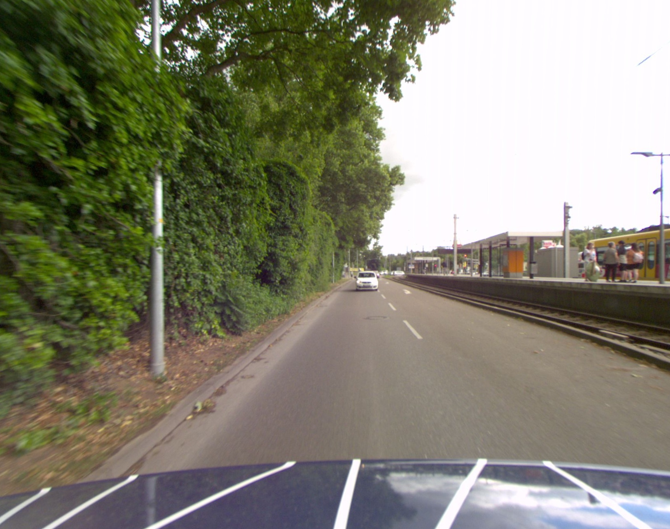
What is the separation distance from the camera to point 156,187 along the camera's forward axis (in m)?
4.89

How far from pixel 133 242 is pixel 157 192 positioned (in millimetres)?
694

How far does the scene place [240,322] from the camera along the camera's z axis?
743cm

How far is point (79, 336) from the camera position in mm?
3861

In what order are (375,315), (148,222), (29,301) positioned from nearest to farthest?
1. (29,301)
2. (148,222)
3. (375,315)

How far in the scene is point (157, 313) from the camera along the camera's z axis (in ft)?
18.1

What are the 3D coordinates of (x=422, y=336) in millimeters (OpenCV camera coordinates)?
(2196, 1781, 9005)

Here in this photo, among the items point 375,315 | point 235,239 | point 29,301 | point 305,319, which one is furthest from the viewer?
point 375,315

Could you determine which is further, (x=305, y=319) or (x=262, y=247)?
(x=305, y=319)

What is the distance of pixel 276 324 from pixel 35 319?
7152mm

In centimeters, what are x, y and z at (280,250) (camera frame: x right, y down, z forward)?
(-166, -41, 1187)

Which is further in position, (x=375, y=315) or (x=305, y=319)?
(x=375, y=315)

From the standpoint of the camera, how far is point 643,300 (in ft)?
31.7

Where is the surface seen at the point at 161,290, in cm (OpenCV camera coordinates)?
(-237, 36, 530)

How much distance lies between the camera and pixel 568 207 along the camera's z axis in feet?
94.2

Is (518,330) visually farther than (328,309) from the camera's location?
No

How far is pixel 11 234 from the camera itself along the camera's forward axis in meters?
2.99

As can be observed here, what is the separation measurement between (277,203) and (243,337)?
5.52 m

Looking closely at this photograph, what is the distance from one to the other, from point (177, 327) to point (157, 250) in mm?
1497

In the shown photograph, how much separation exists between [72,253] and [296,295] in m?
10.3

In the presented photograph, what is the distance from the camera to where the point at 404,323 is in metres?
11.3

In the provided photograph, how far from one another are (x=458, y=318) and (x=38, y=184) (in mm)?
10983

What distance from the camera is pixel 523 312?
14.5 meters
